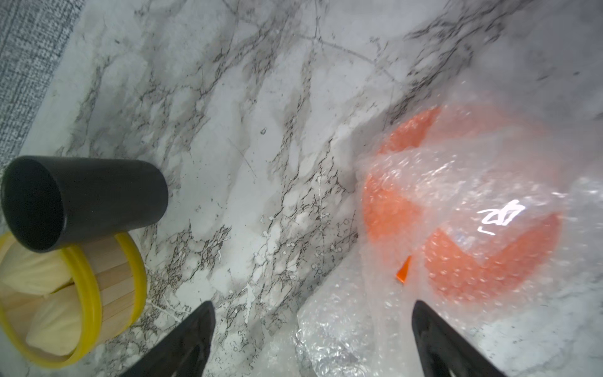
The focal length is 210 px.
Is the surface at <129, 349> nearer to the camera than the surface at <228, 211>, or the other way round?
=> The surface at <228, 211>
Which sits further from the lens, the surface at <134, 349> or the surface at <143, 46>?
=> The surface at <134, 349>
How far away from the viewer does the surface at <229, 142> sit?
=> 23.3 cm
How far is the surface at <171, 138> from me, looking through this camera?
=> 24.6 cm
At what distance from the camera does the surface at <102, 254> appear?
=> 21.9 cm
